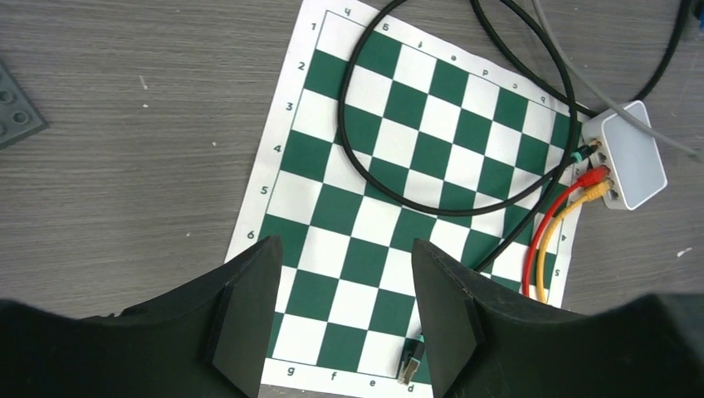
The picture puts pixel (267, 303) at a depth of 12.4 cm.
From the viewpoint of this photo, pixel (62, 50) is 25.4 cm away.
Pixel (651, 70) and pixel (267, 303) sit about 52.8 cm from each other.
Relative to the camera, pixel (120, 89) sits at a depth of 26.4 cm.
